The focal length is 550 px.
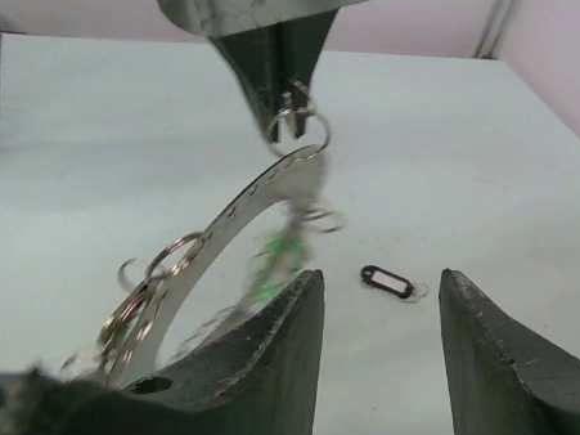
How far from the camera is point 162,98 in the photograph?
62.3 cm

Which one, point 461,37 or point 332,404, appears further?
point 461,37

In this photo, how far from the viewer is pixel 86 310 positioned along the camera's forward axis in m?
0.422

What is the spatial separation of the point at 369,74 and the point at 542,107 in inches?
10.79

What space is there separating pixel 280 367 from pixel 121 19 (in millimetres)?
743

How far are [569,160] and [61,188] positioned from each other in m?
0.594

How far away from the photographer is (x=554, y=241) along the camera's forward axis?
564 mm

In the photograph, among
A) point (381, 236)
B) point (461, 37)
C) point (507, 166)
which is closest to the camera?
point (381, 236)

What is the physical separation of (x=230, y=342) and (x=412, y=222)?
471 mm

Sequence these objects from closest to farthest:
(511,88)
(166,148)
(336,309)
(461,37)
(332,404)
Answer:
(332,404), (336,309), (166,148), (511,88), (461,37)

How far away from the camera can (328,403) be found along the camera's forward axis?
39.3 centimetres

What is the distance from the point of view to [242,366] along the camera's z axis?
0.279 feet

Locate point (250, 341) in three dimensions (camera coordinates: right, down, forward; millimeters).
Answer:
(-6, 21, 96)

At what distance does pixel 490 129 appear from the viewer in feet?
2.332

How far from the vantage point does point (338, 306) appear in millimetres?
457

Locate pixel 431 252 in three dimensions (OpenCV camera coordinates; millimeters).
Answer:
(136, 34, 519)

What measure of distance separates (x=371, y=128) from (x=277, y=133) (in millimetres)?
470

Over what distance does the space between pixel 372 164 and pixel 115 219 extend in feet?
0.882

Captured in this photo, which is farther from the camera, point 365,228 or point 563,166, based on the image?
point 563,166

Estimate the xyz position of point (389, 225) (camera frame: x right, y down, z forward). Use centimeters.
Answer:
(9.8, 0.8, 53.8)

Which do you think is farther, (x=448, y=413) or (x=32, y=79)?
(x=32, y=79)

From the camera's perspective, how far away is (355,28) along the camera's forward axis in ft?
2.740

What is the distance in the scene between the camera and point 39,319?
1.351 ft
